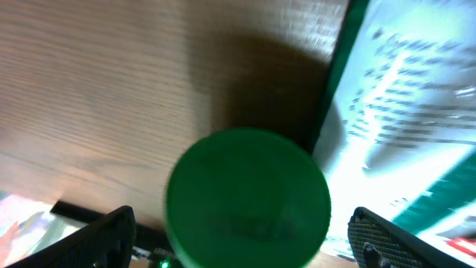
how far is the round green plastic lid near (248,199) away from the gripper tips
My estimate: 13 millimeters.
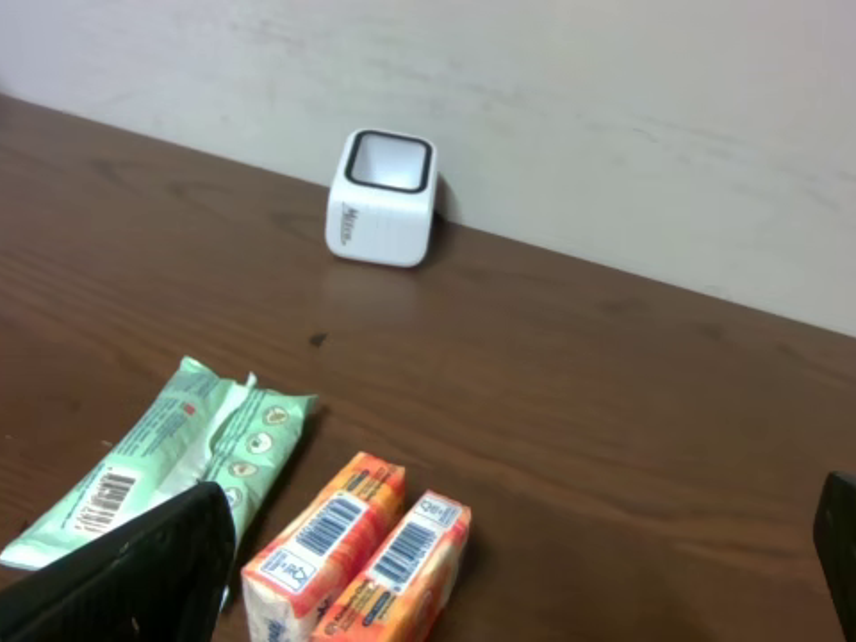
how far is the green packet near (216,434) away from the gripper tips
My estimate: 239 millimeters.
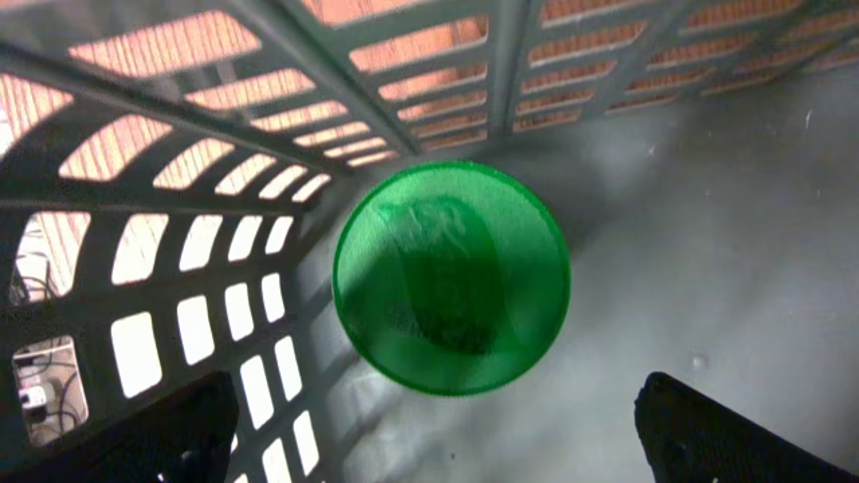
how far is the round green plastic lid near (451,259) away from the gripper tips
My estimate: 39 millimeters.
